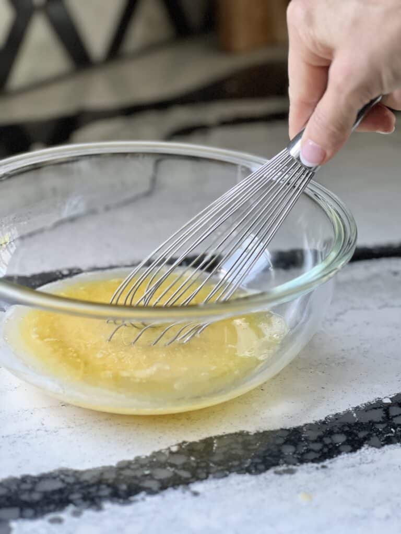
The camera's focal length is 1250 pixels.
Input: For this image, determine the depth of the metal whisk at <218, 244>.
Output: roughly 0.64 m
